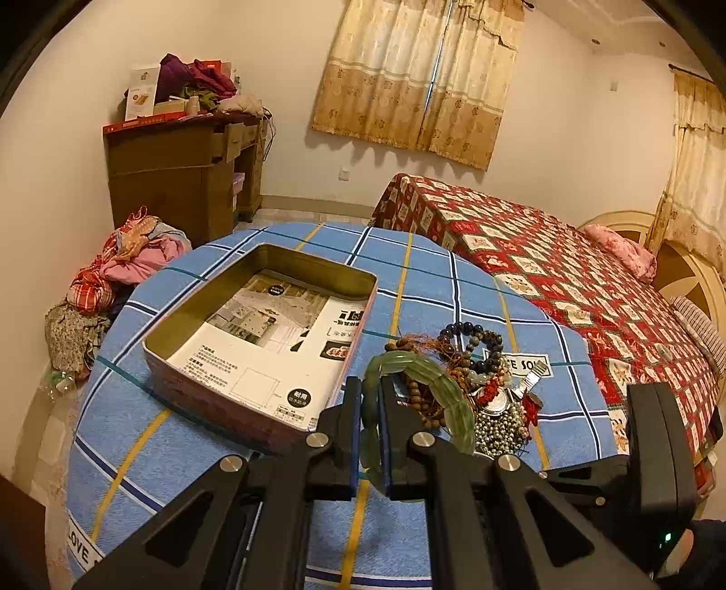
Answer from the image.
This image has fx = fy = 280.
What's the z-distance of point column 292, row 301 from the camera (cm)? Roughly is fine. Leave out the unit.
31

How far is it from point column 474, row 86 over to the table @ column 408, row 290 (cm)? Roughly is fine. Leave out the unit.
228

In terms of depth, which comes first from the camera: point column 152, row 216 or the table @ column 408, row 290?
table @ column 408, row 290

How far apart are point column 152, row 216 and point column 153, row 318 in real space, point to point (cm)? Roughly is fine. Leave out the unit.
108

I'd like the distance from the camera to point column 589, row 262. I need it in cm. Roughly is fine. Leave out the unit.
93

What distance is point column 153, row 318 from the camera at (cm)? Roughly is fine. Leave out the unit.
23

